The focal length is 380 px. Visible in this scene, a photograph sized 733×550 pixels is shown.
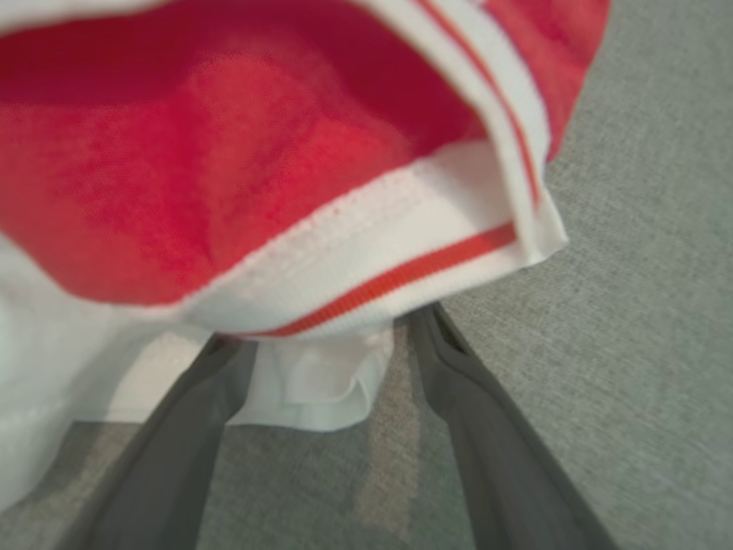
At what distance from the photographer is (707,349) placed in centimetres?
11.4

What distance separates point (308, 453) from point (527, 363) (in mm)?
58

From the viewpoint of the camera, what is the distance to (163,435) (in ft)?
0.20

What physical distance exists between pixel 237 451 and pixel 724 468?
13.0cm

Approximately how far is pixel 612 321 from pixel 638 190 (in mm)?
41

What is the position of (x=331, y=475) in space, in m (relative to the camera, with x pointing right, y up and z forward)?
(-0.008, -0.045, 0.085)

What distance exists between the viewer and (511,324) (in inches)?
3.95

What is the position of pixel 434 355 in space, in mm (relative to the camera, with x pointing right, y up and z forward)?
(15, -18, 86)

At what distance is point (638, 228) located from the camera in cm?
11.5

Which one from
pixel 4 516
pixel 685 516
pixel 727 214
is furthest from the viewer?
pixel 727 214

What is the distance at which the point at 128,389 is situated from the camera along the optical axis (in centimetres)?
7.7

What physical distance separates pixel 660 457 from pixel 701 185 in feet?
0.27

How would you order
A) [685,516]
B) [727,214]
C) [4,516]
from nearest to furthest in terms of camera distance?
[4,516]
[685,516]
[727,214]

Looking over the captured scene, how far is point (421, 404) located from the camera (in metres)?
0.09

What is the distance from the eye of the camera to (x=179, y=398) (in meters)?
0.07

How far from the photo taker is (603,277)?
0.11m

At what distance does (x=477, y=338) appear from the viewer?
97 mm

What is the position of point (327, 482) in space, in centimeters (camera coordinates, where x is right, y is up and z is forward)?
(-0.9, -4.7, 8.4)

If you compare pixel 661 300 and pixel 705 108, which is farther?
pixel 705 108

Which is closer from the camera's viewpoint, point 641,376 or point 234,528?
point 234,528

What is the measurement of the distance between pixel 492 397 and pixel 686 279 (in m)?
0.08

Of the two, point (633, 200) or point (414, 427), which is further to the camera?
point (633, 200)
